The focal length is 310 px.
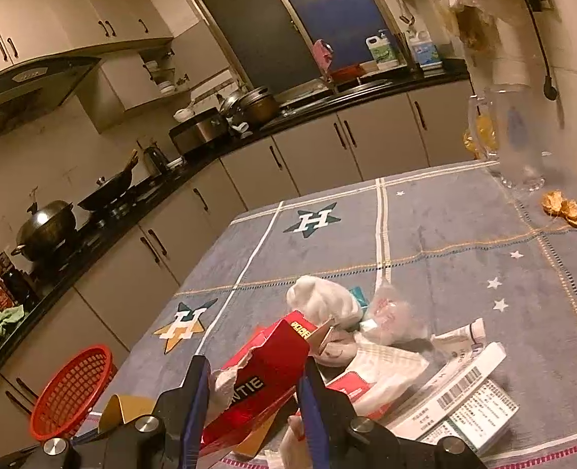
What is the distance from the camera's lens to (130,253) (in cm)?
109.4

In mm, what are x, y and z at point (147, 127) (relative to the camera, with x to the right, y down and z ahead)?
(-979, -806, 1990)

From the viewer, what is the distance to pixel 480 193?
411mm

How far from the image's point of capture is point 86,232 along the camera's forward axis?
1217mm

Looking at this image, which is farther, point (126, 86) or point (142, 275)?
point (126, 86)

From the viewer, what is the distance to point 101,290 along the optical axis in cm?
94.0

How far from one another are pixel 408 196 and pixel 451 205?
0.08 metres

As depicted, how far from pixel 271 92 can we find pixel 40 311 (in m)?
1.95

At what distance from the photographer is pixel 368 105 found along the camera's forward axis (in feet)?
4.58

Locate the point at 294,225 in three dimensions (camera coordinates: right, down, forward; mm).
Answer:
(10, -16, 558)

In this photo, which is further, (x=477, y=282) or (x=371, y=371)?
(x=477, y=282)

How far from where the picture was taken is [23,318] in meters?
0.67

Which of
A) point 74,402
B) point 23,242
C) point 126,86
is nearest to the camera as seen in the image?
point 74,402

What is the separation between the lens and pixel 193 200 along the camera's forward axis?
1.50 meters

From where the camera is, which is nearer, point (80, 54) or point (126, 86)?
point (80, 54)

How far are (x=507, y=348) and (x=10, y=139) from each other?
1898mm

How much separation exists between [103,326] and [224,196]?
1022 millimetres

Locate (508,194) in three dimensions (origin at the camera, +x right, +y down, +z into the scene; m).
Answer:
(0.329, -0.074, 0.379)

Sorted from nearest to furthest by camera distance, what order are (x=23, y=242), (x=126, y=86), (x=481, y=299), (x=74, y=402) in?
1. (x=481, y=299)
2. (x=74, y=402)
3. (x=23, y=242)
4. (x=126, y=86)

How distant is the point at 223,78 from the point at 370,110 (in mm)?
1160

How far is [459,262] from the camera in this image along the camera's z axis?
311 mm

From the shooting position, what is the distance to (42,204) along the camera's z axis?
120.8 centimetres

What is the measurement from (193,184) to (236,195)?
36.2 centimetres
